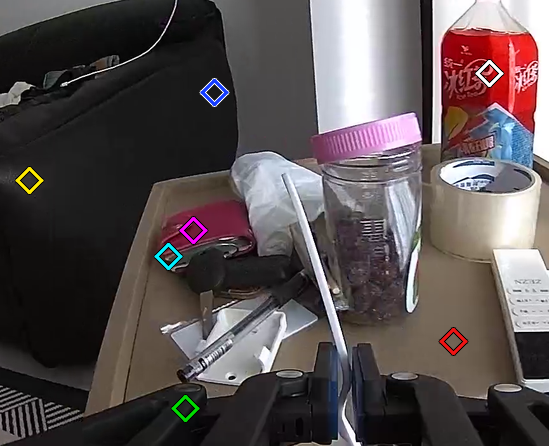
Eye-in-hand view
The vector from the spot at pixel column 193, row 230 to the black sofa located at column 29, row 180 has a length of 19.0 in.
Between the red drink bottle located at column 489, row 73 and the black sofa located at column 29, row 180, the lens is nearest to the red drink bottle.
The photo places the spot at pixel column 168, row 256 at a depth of 14.1 in.
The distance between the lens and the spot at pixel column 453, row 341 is 10.3 in.
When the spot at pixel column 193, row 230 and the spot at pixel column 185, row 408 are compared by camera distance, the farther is the spot at pixel column 193, row 230.
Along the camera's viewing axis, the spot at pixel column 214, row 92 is 54.2 in out.
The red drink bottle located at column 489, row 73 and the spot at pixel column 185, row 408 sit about 15.2 in from each other.
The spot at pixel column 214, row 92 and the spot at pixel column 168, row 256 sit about 43.5 in from each other.
